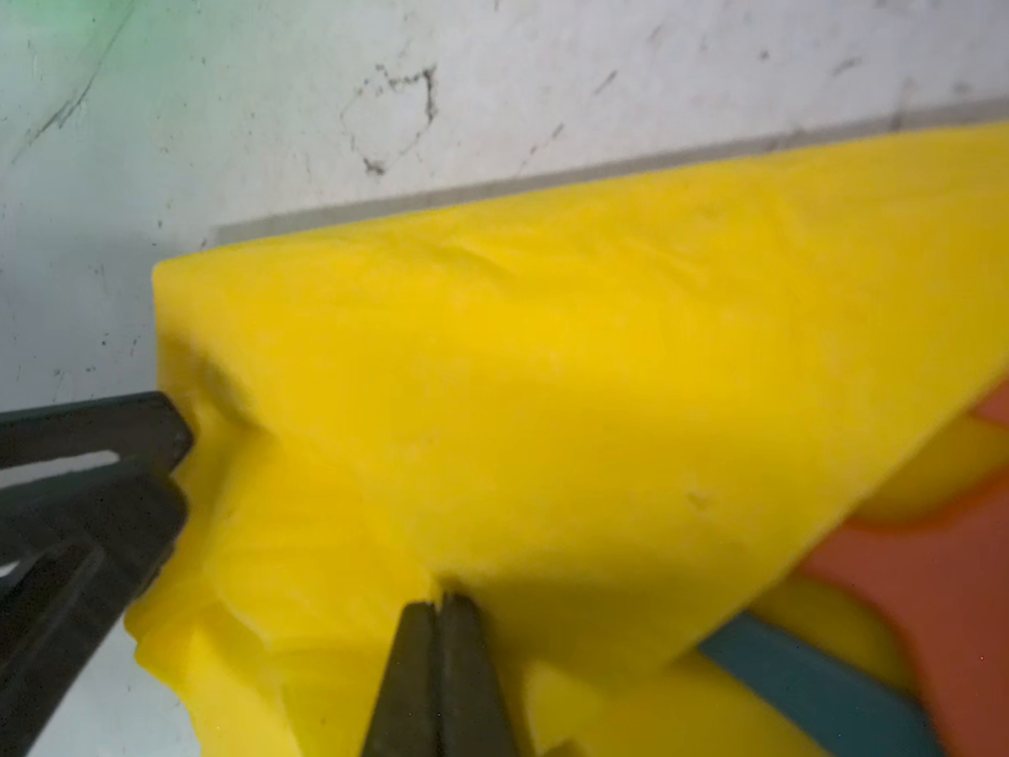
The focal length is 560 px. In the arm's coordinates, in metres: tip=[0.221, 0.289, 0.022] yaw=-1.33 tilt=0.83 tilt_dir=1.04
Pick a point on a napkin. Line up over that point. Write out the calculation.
Napkin: at (552, 387)
Going straight down, the gripper lands at: (450, 616)
Offset right in the image ≈ 0.023 m
Offset up in the image ≈ 0.039 m
Image right, in the arm's axes = (cos(yaw), sin(yaw)) = (cos(-1.33), sin(-1.33)) = (0.238, -0.971)
Image up, in the arm's axes = (-sin(yaw), cos(yaw)) = (0.971, 0.238)
Move = offset right × image right + offset up × image up = 0.023 × (0.238, -0.971) + 0.039 × (0.971, 0.238) = (0.043, -0.013) m
Target = tip + move = (0.221, 0.289) + (0.043, -0.013) = (0.264, 0.276) m
Length of the move = √(0.043² + (-0.013)²) = 0.045 m
Lined up to begin with (within 0.02 m)? 0.045 ≥ 0.02, so no
